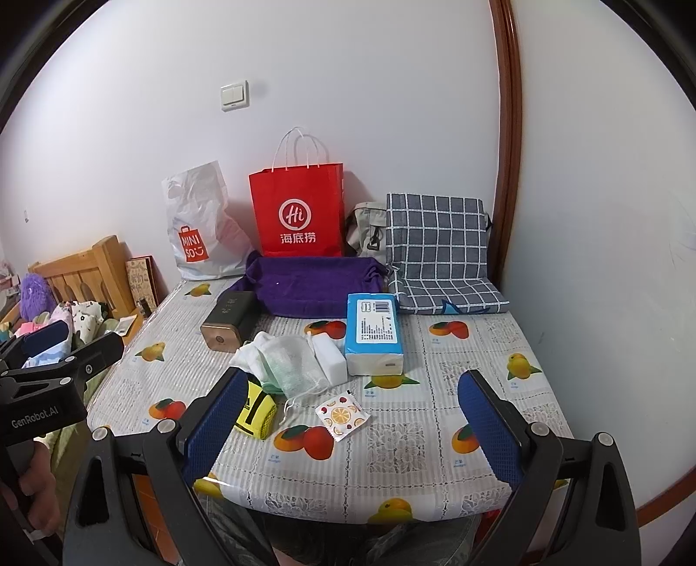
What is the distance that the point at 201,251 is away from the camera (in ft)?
2.041

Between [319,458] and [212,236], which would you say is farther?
[212,236]

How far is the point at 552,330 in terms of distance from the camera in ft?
1.759

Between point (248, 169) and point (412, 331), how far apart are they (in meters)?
0.654

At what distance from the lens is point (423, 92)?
0.575 meters

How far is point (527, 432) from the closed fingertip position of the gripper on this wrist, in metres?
0.085

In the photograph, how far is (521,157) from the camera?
59.4cm

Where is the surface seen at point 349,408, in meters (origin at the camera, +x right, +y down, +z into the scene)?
(-0.006, 0.165, 0.370)

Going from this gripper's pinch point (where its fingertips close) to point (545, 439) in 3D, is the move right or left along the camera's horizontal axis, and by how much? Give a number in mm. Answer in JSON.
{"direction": "right", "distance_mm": 58}

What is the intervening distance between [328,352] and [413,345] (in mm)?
169

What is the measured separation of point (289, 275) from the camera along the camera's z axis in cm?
69.7

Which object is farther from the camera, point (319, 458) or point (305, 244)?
point (305, 244)

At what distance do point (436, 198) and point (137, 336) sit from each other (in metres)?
0.822

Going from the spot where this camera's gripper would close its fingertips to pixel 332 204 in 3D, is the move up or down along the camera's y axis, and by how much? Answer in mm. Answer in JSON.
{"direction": "up", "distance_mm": 264}

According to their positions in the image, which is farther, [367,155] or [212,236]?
[367,155]

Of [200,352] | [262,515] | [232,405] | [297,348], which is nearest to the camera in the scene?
[232,405]

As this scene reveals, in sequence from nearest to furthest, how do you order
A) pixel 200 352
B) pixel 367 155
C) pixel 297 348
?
pixel 297 348 → pixel 200 352 → pixel 367 155

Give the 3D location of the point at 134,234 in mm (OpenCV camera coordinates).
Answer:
(-890, -252, 796)

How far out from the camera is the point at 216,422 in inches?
3.04

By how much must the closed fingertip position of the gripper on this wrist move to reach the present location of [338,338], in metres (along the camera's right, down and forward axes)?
(-0.030, 0.045, 0.376)

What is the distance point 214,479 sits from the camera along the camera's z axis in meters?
0.263

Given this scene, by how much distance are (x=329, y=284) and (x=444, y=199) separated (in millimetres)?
363

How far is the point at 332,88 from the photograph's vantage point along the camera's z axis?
22.73 inches

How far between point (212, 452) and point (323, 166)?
2.103 ft

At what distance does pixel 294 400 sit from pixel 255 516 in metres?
0.194

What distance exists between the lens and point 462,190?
72.8 cm

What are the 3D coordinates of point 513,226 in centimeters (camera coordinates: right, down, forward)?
(49.6, -21.6, 70.4)
